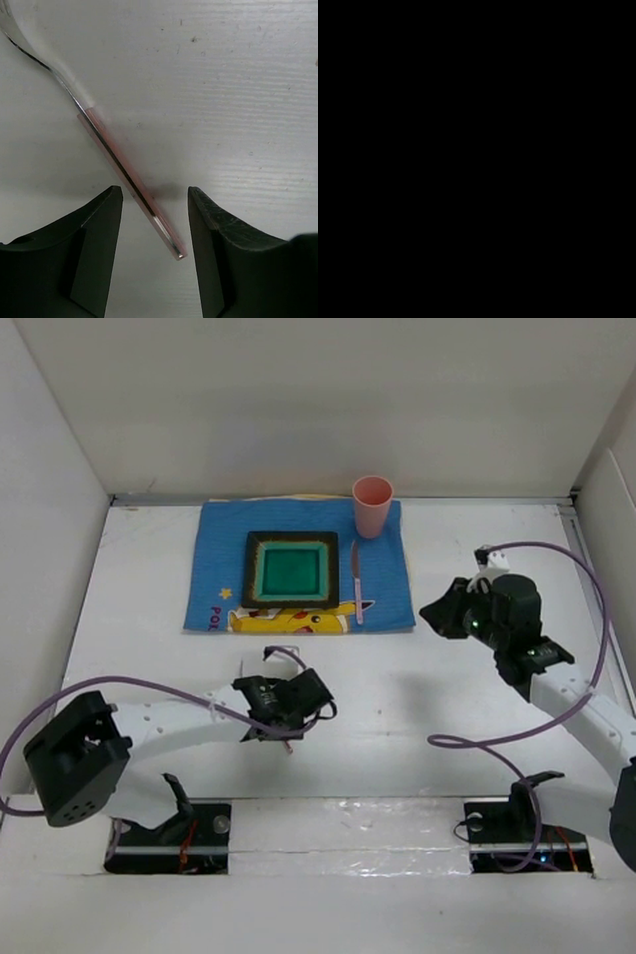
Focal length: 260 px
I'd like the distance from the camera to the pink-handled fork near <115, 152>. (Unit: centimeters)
15.9
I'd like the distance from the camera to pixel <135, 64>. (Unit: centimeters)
14.7
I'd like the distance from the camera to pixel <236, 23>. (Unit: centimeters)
13.8
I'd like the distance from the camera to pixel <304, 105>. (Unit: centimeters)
14.9
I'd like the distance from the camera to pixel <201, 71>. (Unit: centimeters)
14.6
